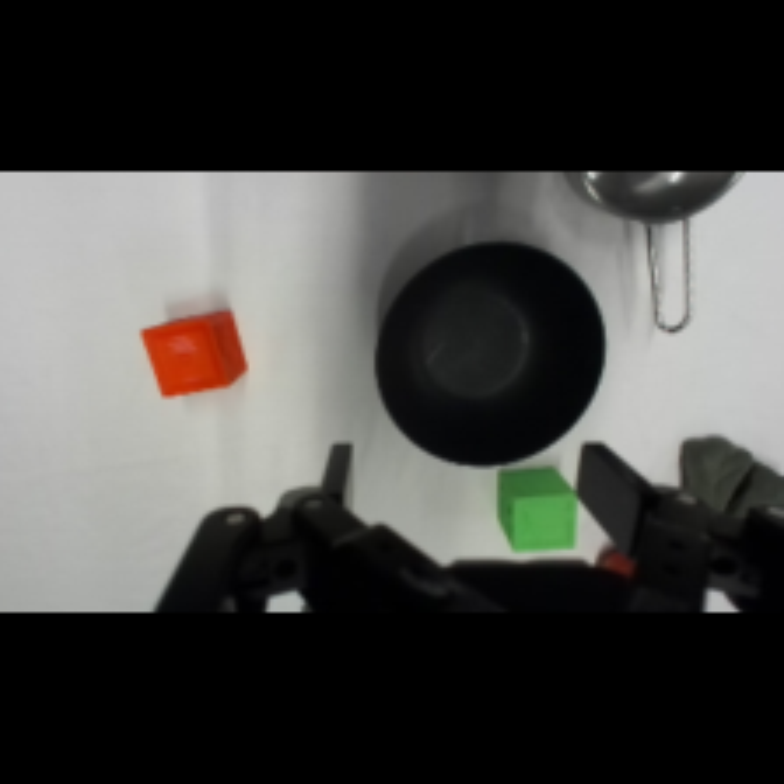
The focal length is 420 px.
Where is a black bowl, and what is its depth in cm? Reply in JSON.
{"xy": [491, 355], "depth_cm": 38.0}
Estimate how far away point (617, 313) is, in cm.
37.5
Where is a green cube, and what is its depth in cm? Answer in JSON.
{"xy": [537, 509], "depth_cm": 37.4}
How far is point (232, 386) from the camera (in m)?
0.389
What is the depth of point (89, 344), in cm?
37.6
